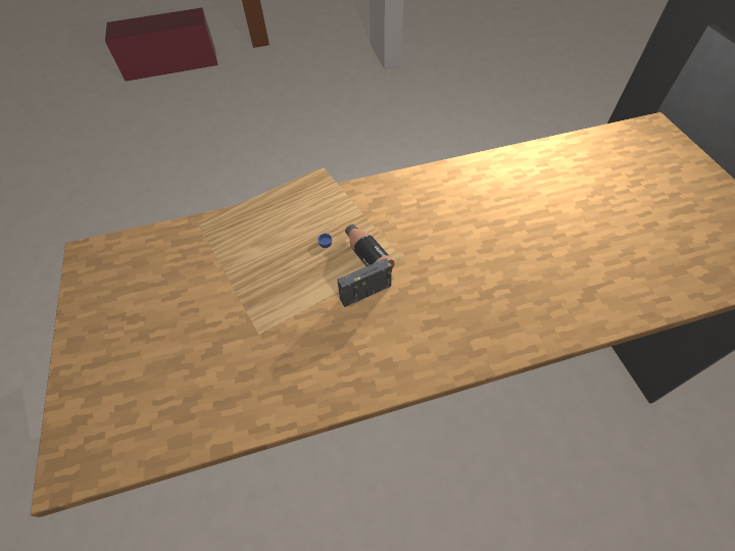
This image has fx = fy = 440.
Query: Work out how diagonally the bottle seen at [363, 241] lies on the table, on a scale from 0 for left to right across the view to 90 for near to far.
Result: approximately 56 degrees
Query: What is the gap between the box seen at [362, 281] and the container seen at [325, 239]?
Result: approximately 146mm
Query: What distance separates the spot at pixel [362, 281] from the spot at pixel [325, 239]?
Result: approximately 209mm
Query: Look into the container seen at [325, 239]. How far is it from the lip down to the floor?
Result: approximately 14mm
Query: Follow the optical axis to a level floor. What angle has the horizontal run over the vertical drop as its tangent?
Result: approximately 35 degrees
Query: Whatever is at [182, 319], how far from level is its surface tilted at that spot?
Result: approximately 0 degrees
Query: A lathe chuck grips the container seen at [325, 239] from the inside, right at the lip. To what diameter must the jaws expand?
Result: approximately 32mm
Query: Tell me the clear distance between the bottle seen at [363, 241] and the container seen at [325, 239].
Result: approximately 35mm
